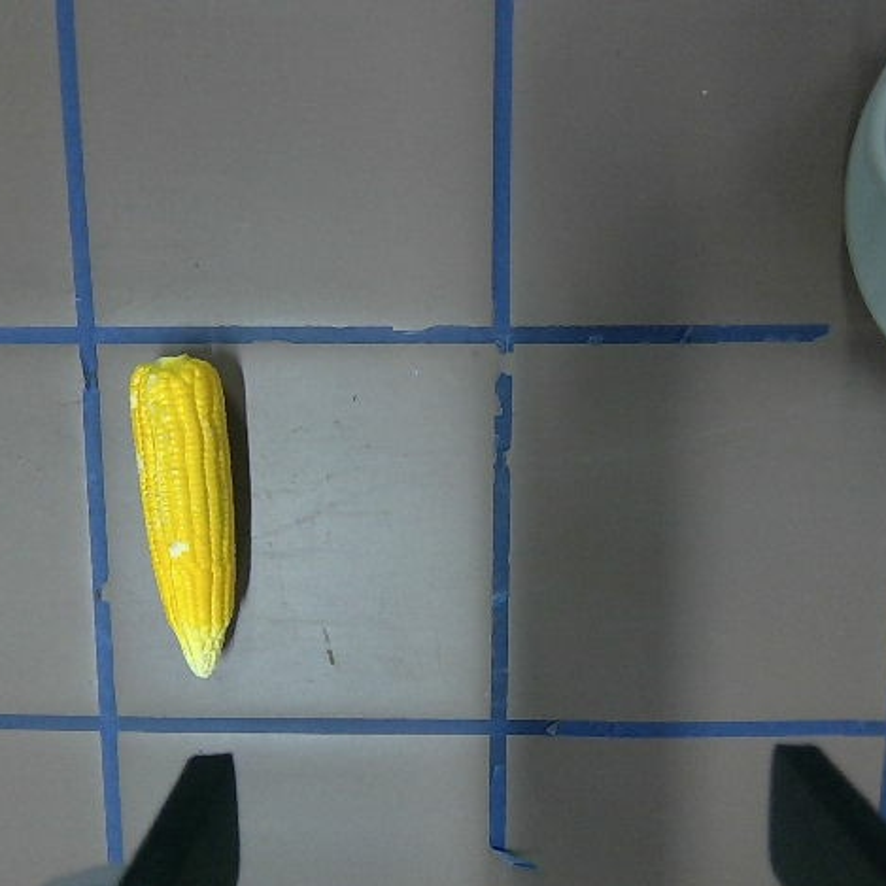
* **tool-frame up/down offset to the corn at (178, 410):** up 49mm
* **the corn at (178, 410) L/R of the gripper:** left
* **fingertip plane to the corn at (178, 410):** 314mm
